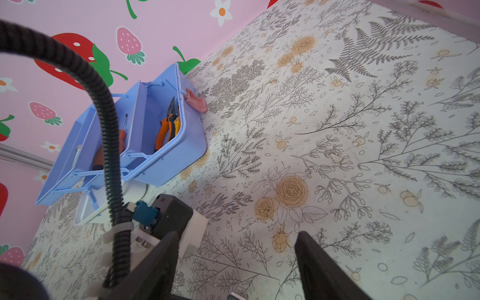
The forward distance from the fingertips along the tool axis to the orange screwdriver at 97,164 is 0.21 m.
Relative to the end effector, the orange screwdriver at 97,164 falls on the left.
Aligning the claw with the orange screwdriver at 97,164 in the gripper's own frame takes 0.26 m left and 0.09 m down.
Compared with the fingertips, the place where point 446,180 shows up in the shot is higher.
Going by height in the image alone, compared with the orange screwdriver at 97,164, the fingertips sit lower.
